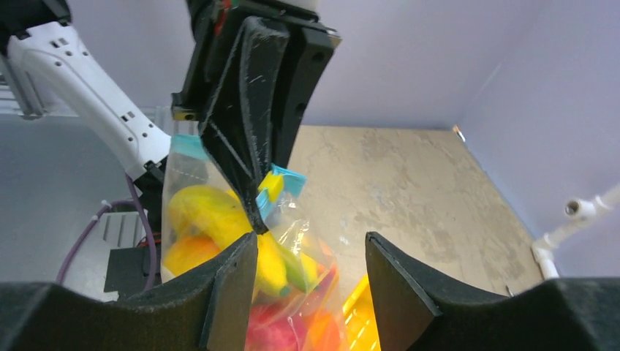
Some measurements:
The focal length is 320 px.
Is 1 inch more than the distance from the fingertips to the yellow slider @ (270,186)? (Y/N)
N
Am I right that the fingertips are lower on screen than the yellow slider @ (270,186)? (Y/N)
Y
